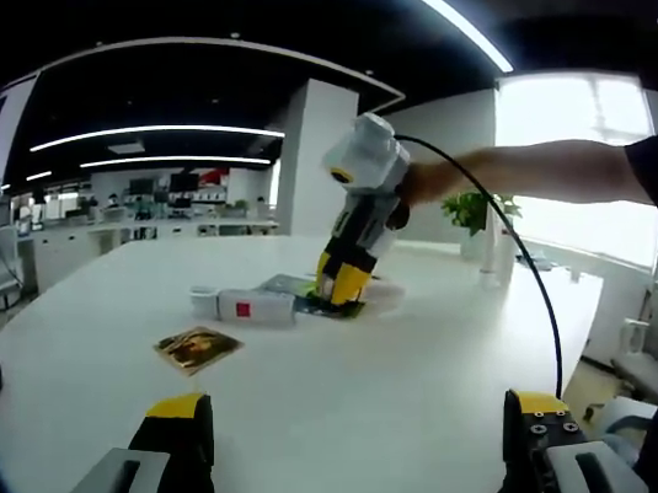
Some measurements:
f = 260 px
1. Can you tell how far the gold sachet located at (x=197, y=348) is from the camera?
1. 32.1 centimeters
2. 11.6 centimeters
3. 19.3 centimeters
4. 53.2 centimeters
3
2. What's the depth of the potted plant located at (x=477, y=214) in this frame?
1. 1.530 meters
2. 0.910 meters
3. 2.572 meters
2
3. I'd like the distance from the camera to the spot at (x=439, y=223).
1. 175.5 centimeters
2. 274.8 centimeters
2
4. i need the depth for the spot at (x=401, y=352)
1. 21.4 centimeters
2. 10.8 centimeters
1
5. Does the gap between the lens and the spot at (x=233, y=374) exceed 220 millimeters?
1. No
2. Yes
1
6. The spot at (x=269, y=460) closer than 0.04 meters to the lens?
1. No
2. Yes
1
